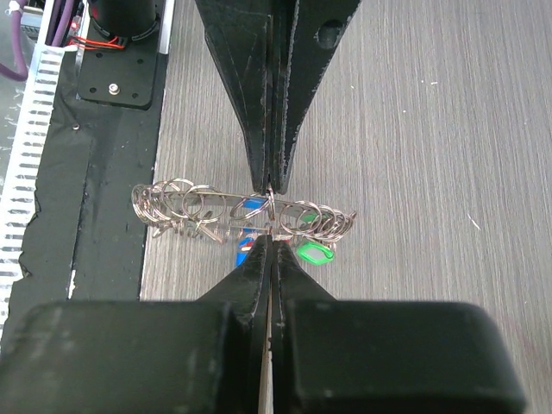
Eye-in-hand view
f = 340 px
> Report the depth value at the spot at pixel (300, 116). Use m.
0.123 m.
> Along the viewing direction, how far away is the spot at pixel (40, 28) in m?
0.348 m.
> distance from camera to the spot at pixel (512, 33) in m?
0.487 m.
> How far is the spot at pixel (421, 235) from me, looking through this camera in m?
0.385 m.
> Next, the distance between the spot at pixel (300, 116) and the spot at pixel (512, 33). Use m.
0.541 m.
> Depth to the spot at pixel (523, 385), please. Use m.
0.372 m.
